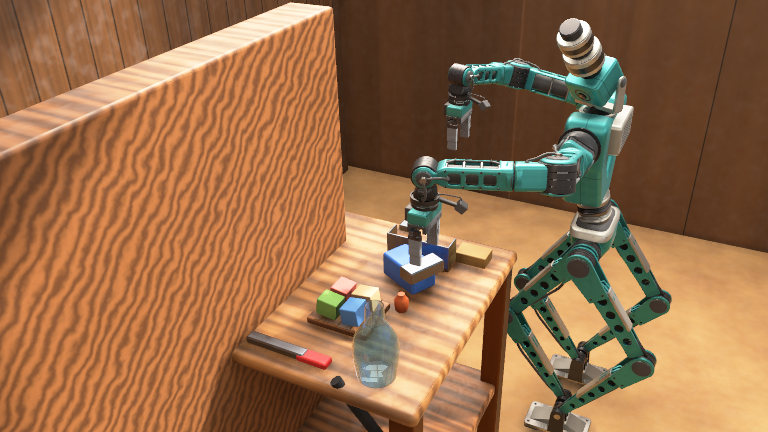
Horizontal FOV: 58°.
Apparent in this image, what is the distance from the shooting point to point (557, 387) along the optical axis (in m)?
2.364

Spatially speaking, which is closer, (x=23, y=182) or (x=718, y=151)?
(x=23, y=182)

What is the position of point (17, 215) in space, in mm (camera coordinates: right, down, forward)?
(-542, -1, 1028)

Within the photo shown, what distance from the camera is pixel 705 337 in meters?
2.795

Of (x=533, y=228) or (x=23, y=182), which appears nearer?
(x=23, y=182)

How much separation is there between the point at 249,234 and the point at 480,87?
227.9cm

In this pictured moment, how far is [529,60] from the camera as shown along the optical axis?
3404 millimetres

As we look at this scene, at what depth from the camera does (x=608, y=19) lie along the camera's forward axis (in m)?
3.148

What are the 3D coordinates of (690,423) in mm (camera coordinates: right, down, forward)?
(1062, 719, 2410)

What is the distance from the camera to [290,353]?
158.3cm

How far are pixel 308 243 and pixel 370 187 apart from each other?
2.163 meters

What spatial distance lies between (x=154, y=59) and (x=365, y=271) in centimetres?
80.5

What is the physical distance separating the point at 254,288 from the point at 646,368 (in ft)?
3.939

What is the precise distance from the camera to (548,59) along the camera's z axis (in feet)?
11.020

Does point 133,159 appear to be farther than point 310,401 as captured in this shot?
No

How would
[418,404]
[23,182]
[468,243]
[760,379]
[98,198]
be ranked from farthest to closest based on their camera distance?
[760,379] > [468,243] > [418,404] > [98,198] > [23,182]

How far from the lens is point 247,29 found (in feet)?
5.009

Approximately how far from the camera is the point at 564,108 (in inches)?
135.27

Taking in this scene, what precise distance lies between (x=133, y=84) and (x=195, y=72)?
0.123 meters

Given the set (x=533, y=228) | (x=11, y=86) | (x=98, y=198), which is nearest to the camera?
(x=98, y=198)

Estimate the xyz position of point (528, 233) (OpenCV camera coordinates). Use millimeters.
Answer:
(729, 88, 3508)

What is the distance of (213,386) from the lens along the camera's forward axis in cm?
157.6

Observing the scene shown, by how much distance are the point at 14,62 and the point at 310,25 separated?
41.37 inches
